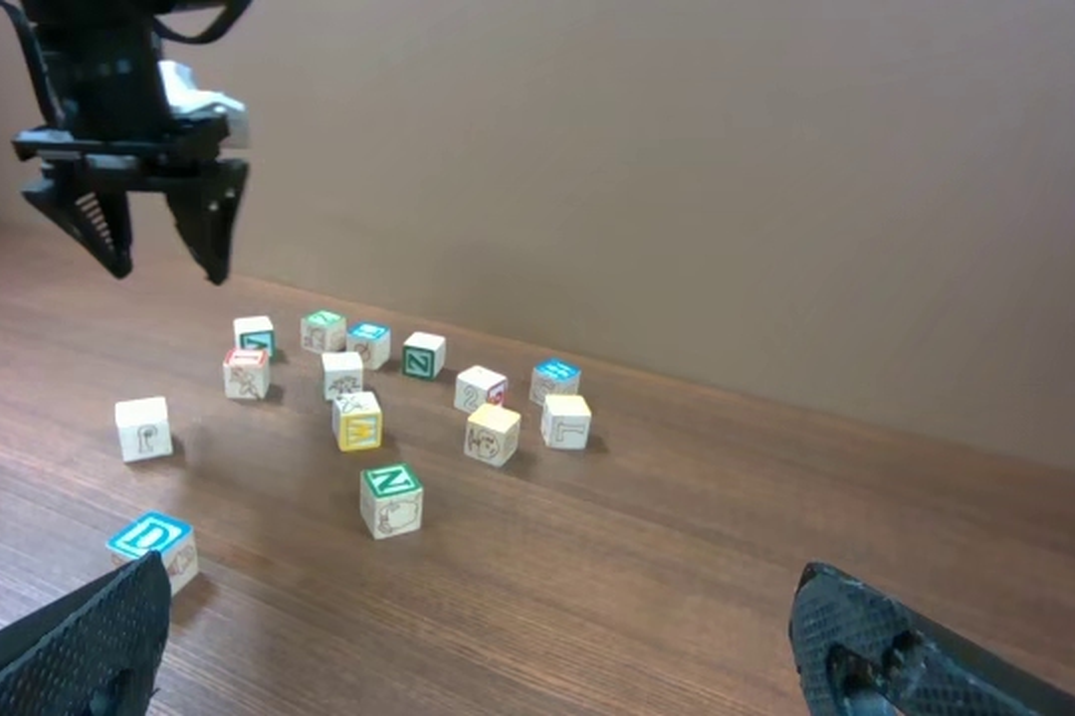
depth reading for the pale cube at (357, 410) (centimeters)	45
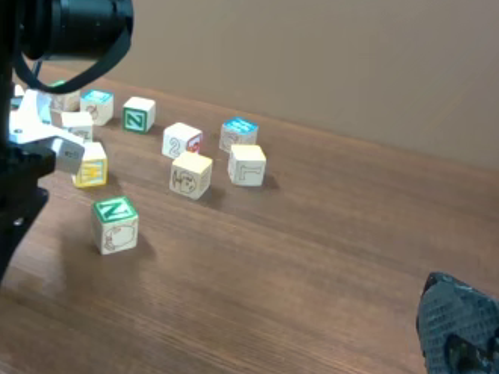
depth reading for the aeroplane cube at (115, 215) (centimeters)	37
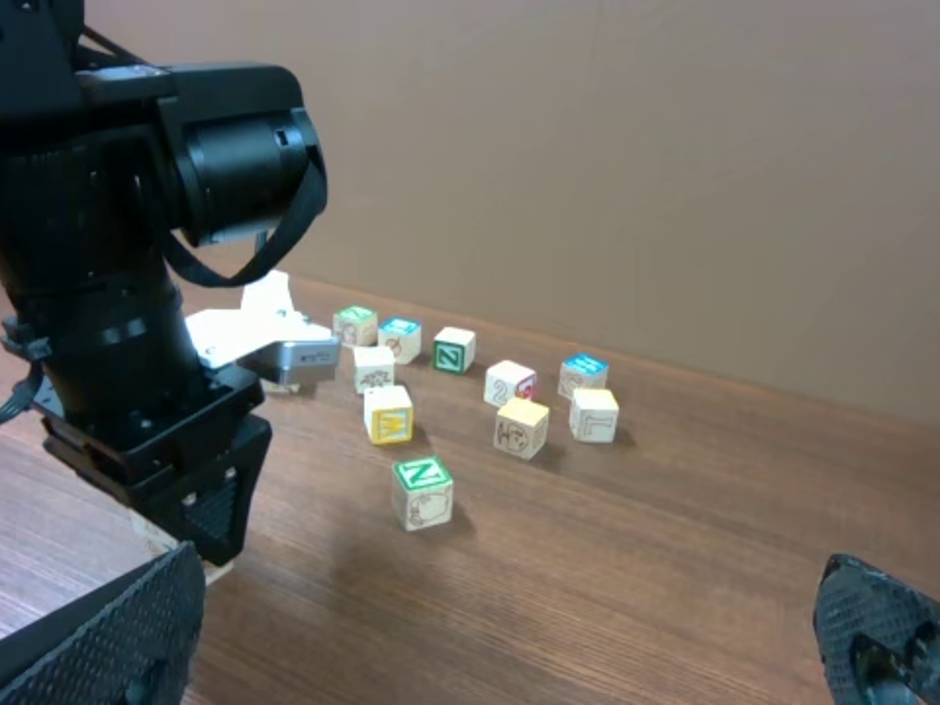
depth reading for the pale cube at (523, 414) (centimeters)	46
